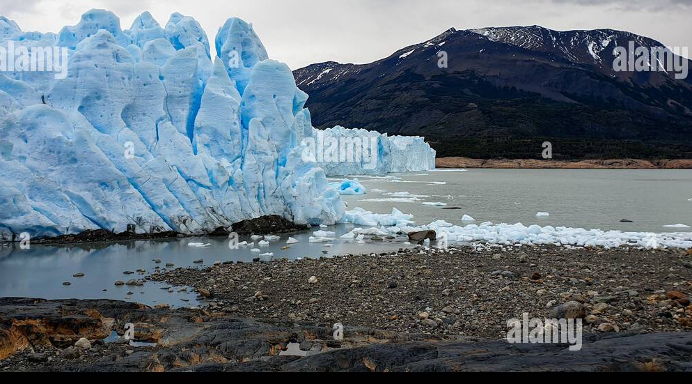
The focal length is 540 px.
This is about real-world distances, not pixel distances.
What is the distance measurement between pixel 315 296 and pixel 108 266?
5610 millimetres

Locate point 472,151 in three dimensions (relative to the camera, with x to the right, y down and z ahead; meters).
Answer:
(18.61, -5.97, 79.16)

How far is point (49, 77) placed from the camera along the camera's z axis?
57.3 feet

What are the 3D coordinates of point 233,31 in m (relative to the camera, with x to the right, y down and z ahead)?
(-4.63, -6.61, 21.85)

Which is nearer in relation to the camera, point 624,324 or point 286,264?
point 624,324

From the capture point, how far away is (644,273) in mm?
10852

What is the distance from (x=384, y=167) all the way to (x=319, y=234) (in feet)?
136

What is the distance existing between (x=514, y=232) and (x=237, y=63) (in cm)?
1265

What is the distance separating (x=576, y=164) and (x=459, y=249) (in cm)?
6662

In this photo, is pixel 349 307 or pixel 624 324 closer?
pixel 624 324

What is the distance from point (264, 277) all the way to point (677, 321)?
704cm

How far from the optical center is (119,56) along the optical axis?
57.1 feet

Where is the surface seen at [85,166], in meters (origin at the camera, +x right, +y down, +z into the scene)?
(-7.35, -0.73, 15.03)

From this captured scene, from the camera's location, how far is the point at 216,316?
746cm

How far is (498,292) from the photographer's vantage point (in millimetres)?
9065

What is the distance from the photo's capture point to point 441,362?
3.96 meters

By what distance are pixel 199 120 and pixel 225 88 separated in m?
1.81

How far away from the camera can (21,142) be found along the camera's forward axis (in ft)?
49.0

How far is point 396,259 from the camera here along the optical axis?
12.4 meters

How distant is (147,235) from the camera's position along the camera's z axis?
15651 mm

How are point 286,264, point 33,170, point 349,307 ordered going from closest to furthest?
point 349,307
point 286,264
point 33,170

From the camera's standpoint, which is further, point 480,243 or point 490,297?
point 480,243

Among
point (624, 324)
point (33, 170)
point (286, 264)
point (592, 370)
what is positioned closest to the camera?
point (592, 370)
